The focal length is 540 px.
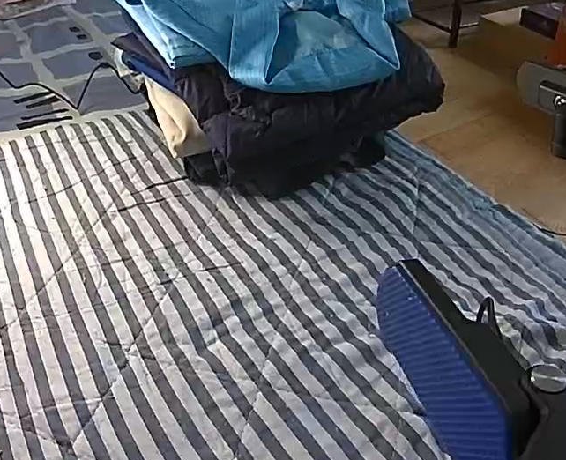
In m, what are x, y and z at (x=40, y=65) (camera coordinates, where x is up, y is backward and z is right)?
(0.292, -0.885, -0.434)

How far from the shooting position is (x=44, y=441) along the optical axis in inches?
13.61

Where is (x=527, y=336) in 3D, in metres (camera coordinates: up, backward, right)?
(-0.104, -0.458, 0.225)

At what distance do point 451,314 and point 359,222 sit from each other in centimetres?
47.6

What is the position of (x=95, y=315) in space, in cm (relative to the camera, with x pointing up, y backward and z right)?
(-7.7, -44.7, -15.5)

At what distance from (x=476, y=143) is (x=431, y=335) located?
154.0 centimetres

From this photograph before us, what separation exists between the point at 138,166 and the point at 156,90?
0.094m

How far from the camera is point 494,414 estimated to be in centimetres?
7.9

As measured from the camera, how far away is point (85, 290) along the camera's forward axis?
1.529 feet

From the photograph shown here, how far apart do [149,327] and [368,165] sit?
337 millimetres

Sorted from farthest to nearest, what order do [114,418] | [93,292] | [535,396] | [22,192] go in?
[22,192], [93,292], [114,418], [535,396]

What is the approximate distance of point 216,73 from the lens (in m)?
0.549

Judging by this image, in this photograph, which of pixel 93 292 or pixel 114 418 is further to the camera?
pixel 93 292

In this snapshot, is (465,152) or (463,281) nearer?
(463,281)

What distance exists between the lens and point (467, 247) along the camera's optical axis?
0.555m

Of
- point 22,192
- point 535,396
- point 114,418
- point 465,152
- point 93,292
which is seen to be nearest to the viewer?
point 535,396

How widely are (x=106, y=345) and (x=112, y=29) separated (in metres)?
0.809

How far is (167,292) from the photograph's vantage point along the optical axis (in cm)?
47.8

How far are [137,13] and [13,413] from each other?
1.417 feet

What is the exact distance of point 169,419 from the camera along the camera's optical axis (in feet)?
1.248

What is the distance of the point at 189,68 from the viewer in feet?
1.824

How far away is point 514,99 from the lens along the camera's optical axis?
66.96 inches

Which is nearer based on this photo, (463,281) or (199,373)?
(199,373)
